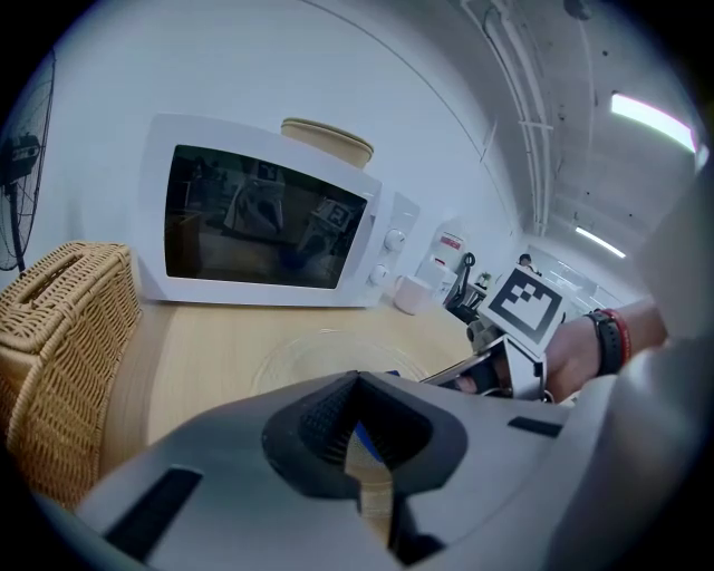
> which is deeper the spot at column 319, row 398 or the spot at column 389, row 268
The spot at column 389, row 268.
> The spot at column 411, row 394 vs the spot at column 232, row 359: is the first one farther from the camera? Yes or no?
No.
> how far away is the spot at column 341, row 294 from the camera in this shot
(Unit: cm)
32.9 centimeters.
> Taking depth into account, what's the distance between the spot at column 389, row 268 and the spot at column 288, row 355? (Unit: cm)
25.7 centimeters.
